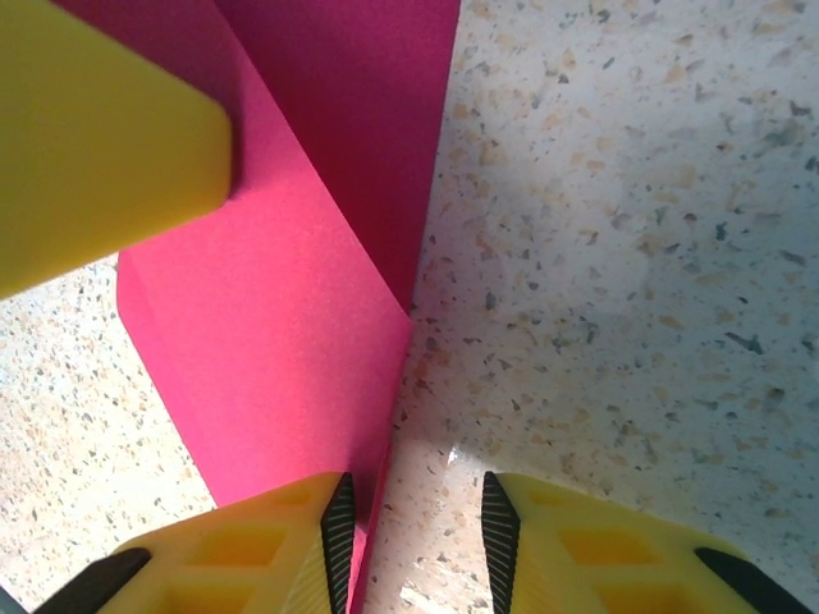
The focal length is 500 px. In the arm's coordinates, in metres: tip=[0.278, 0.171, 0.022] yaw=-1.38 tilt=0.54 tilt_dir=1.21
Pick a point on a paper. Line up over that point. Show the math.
Paper: pixel (265, 320)
Where the gripper would land: (453, 461)
Error right in the picture: about -0.049 m
Error up in the picture: about 0.028 m
Picture right, in the arm's axes = (cos(yaw), sin(yaw)) = (cos(-1.38), sin(-1.38)) = (0.190, -0.982)
Picture up, in the arm's axes = (-sin(yaw), cos(yaw)) = (0.982, 0.190)
Move = error right * picture right + error up * picture up = -0.049 * (0.190, -0.982) + 0.028 * (0.982, 0.190) = (0.018, 0.053) m
Target = tip + move = (0.278, 0.171) + (0.018, 0.053) = (0.296, 0.224) m
Length of the move = sqrt(0.018^2 + 0.053^2) = 0.056 m
Lined up before moving (within 0.02 m)? 0.056 >= 0.02, so no
